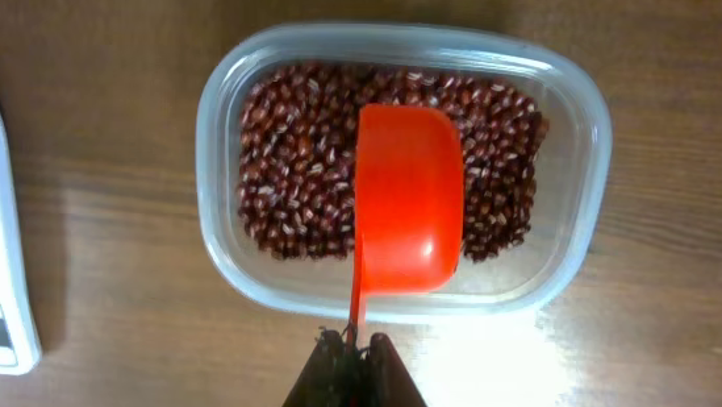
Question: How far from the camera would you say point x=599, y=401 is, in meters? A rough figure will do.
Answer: Approximately 0.29 meters.

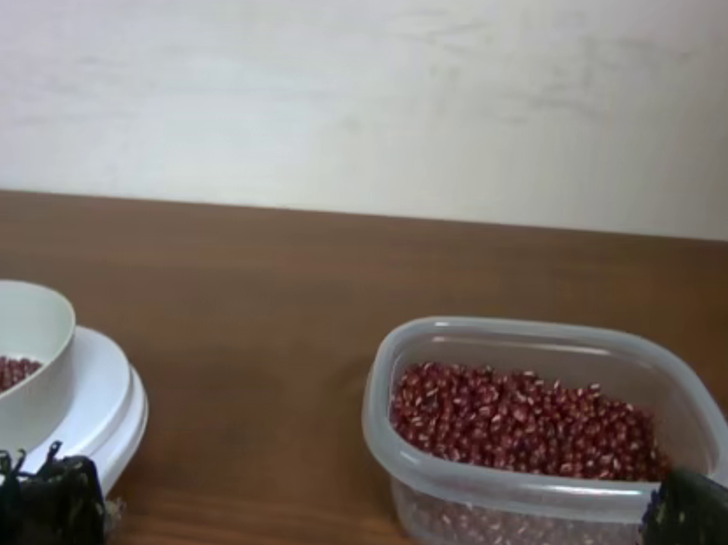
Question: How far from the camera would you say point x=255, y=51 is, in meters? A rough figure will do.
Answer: Approximately 0.56 meters.

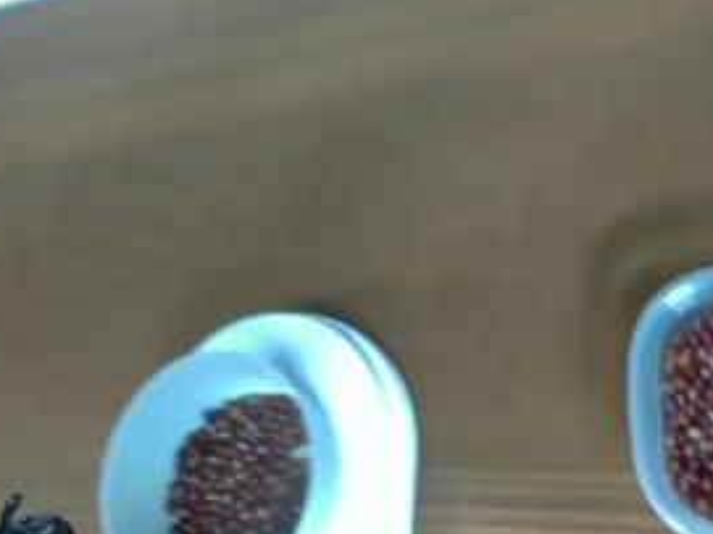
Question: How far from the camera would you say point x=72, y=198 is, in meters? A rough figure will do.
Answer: Approximately 0.64 meters.

